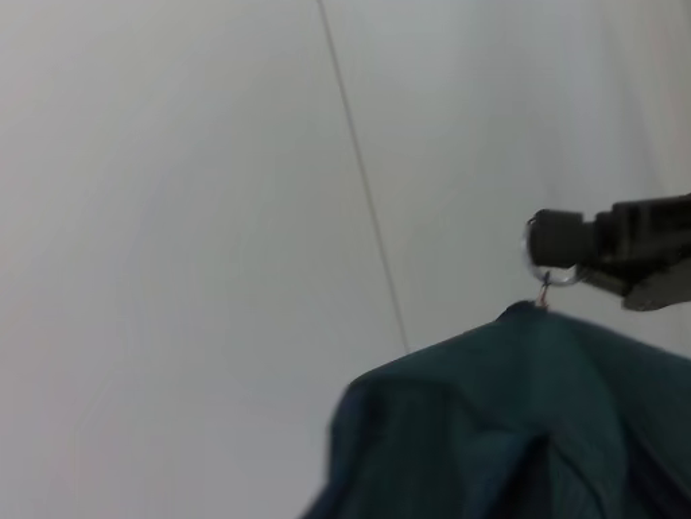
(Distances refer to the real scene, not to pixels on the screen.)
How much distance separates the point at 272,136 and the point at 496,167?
324 mm

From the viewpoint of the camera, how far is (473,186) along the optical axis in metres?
0.829

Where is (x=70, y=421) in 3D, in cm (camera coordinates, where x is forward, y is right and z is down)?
(47.0, -15.4, 9.1)

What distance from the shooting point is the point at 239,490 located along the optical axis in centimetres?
54.3

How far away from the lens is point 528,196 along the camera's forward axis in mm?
913

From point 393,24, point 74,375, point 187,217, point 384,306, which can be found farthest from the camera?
point 393,24

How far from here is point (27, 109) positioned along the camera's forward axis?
489 mm

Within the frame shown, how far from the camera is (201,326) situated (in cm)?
54.6

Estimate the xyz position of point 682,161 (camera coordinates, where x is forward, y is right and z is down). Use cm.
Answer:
(132.1, 54.5, -16.0)

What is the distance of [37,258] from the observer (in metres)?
0.475

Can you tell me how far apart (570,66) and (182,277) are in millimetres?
715

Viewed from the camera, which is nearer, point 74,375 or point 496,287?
point 74,375

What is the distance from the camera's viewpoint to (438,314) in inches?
29.20

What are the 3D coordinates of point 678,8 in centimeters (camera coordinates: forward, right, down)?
(148.4, 60.6, -45.7)

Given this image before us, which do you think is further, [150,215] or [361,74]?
[361,74]

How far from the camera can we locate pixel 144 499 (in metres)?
0.493

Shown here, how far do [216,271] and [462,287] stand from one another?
29.5 centimetres

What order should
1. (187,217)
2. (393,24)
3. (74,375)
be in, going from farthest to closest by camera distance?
1. (393,24)
2. (187,217)
3. (74,375)

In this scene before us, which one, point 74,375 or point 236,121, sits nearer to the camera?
point 74,375

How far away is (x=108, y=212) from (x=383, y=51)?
350 mm

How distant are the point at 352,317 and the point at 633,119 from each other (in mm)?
735

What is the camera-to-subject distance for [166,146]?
556 millimetres

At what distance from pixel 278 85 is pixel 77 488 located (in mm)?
336
